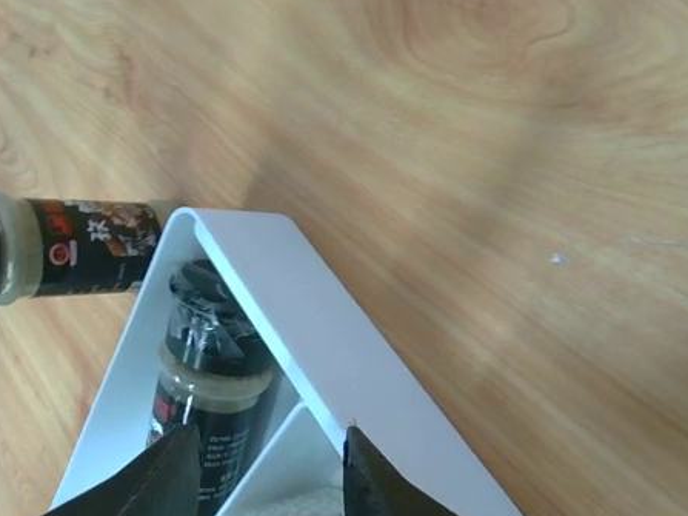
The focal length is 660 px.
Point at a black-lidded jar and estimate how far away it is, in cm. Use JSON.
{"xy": [214, 356], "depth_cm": 21.5}
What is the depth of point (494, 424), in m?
0.18
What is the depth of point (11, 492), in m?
0.48
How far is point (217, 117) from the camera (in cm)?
25.7
